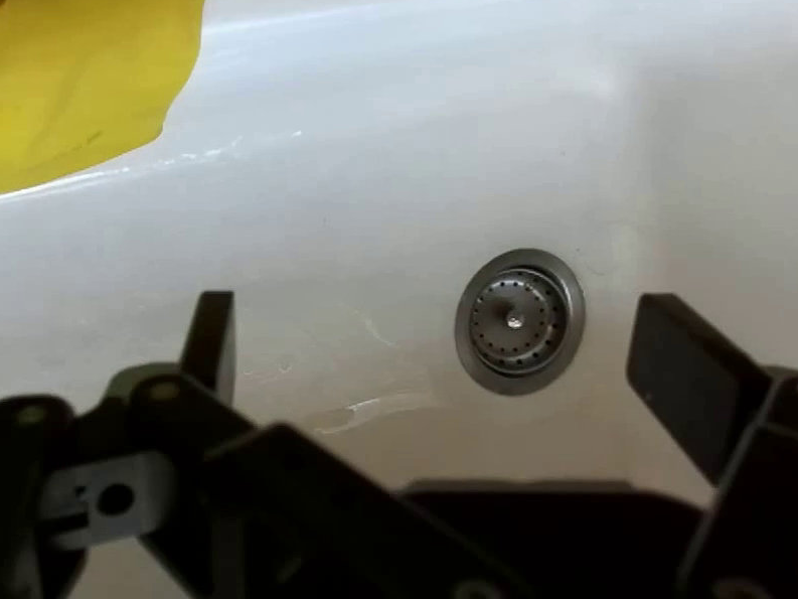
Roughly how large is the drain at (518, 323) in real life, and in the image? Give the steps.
Actual size ≈ 11.2 cm
Endpoints: (499, 392), (539, 250)
Size in the image = √((539 − 499)² + (392 − 250)²) = 148 px
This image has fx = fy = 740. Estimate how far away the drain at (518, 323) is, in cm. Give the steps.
Depth = focal length × actual size ÷ size in the image = 740 × 11.2 ÷ 148 = 56.0 cm
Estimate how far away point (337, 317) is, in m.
0.510
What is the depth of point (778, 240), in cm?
47.7
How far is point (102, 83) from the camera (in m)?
0.307
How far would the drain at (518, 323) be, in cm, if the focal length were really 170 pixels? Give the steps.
Depth = focal length × actual size ÷ size in the image = 170 × 11.2 ÷ 148 = 12.9 cm
